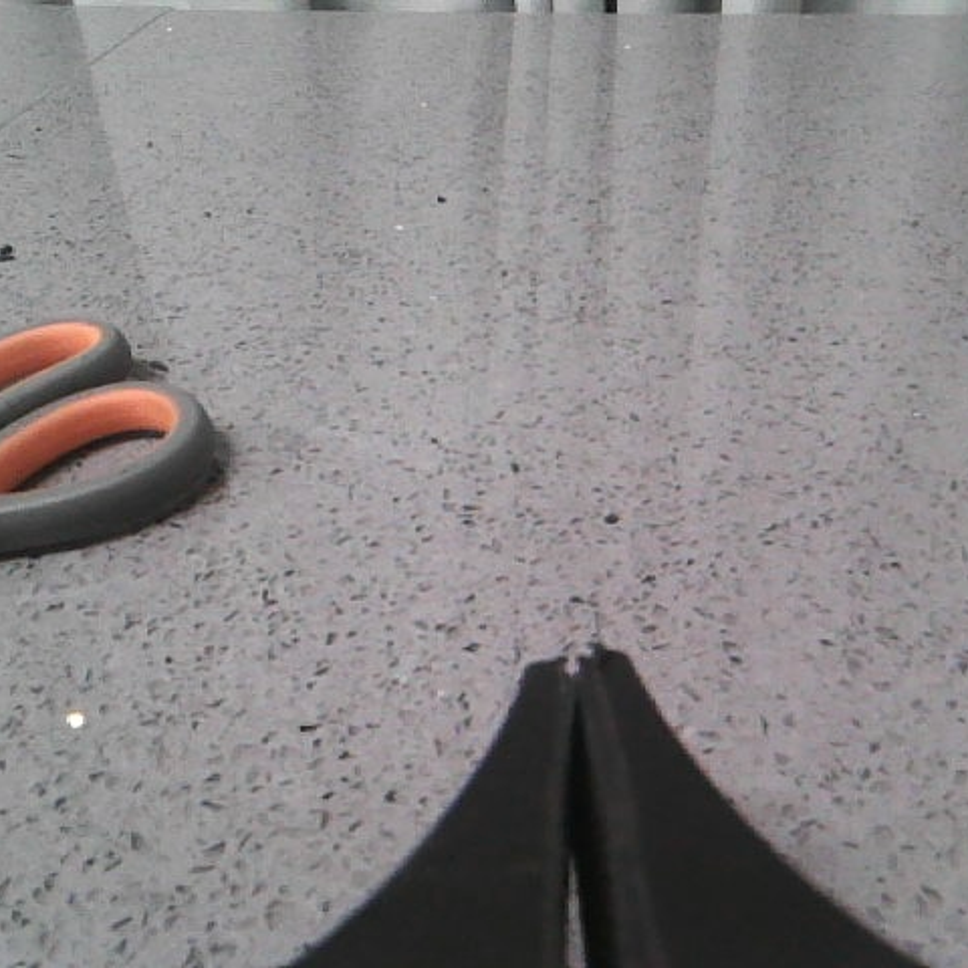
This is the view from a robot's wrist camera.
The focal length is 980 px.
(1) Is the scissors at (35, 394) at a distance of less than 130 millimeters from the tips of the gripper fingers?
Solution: no
